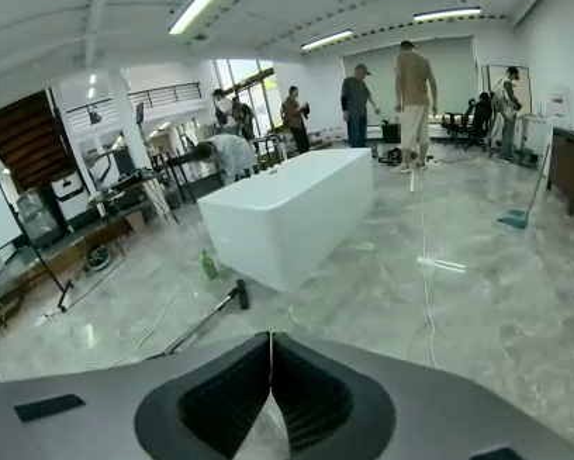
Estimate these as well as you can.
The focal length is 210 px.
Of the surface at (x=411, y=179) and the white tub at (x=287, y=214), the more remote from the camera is the surface at (x=411, y=179).
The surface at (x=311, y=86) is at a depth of 545 cm.
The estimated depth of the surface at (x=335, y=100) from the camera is 530 cm.
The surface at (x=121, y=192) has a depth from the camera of 208 cm.
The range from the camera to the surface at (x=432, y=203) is 194 cm.
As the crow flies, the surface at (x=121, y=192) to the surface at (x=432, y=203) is 343 cm.
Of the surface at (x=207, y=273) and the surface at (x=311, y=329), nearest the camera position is the surface at (x=311, y=329).
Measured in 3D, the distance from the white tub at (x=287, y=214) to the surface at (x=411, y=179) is 231 cm.
